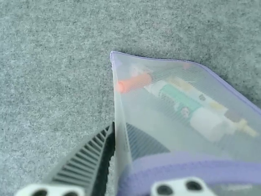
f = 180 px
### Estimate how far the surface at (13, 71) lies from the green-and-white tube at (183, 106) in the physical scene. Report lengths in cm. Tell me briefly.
Looks like 25.4 cm.

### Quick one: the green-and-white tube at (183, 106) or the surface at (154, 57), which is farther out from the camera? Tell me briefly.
That's the surface at (154, 57).

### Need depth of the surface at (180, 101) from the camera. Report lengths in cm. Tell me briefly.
About 22.0 cm.

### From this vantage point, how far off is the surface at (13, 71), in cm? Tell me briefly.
Maybe 28.2 cm.

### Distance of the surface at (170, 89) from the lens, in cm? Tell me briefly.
It's 22.7 cm away.

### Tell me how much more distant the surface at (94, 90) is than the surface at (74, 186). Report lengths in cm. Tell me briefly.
Just about 19.4 cm.

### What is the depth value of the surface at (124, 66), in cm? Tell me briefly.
Maybe 24.0 cm.

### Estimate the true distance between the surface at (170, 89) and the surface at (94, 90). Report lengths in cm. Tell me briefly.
Roughly 11.1 cm in a straight line.

